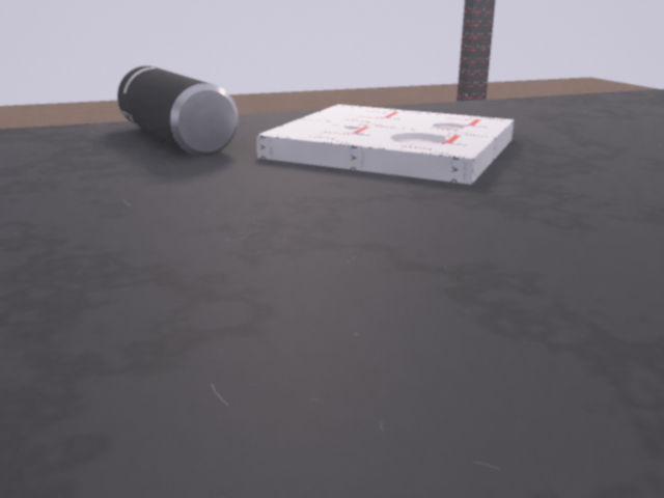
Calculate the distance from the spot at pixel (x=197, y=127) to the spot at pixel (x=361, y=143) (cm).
12
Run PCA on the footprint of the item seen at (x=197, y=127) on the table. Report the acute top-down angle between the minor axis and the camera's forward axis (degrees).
57
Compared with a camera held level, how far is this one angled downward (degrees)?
21
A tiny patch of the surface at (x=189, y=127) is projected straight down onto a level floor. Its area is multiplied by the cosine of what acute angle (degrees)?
90
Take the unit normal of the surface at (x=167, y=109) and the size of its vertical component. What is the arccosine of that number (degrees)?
72
